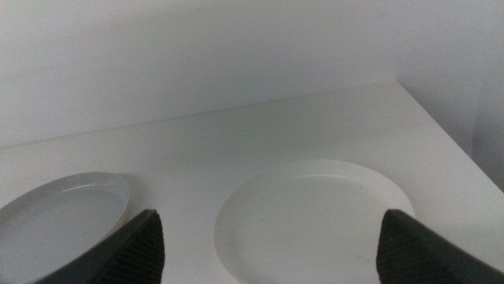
Question: The grey bowl @ 56,221 within 0.2 m of the fingers' ends?
Answer: no

Question: From the jaws, how far left or right is the white bowl @ 315,214?
Answer: right 0.058 m

Question: distance camera the white bowl @ 315,214
Answer: 0.359 m

